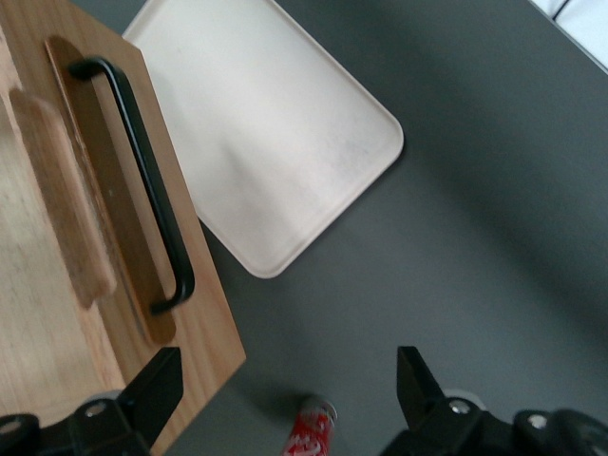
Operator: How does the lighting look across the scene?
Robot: Dim and soft
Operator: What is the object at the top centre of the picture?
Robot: It is a pale, flat tray with rounded corners.
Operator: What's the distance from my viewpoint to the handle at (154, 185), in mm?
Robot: 220
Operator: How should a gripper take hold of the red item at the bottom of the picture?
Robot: Close the fingers gently around its sides so it isn't crushed or tipped over.
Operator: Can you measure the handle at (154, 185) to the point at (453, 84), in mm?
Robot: 362
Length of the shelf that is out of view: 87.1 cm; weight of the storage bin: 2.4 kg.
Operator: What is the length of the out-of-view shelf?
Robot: 87.1 cm
